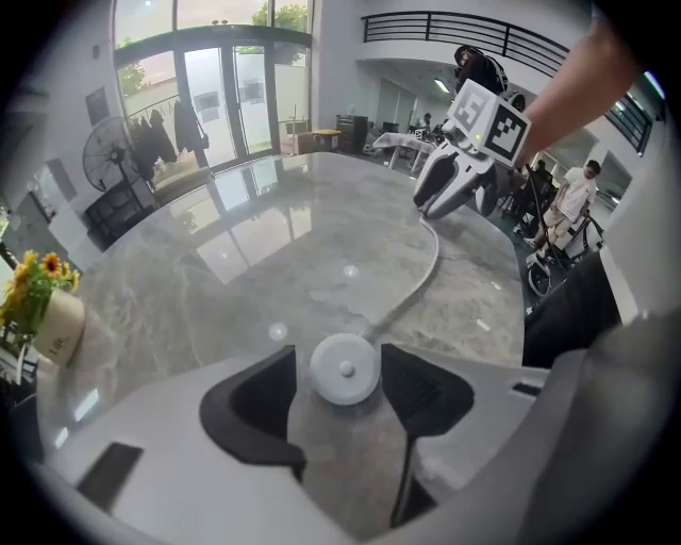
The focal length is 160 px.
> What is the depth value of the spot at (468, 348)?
approx. 11.6 centimeters
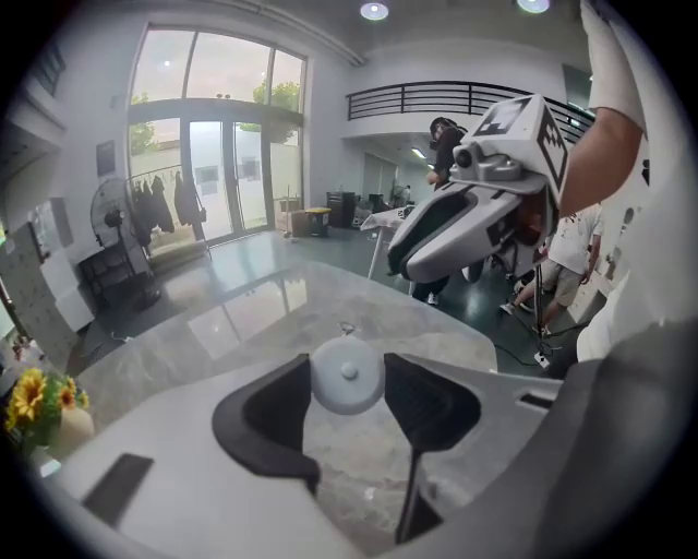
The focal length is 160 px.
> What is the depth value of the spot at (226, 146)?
approx. 217.9 centimeters
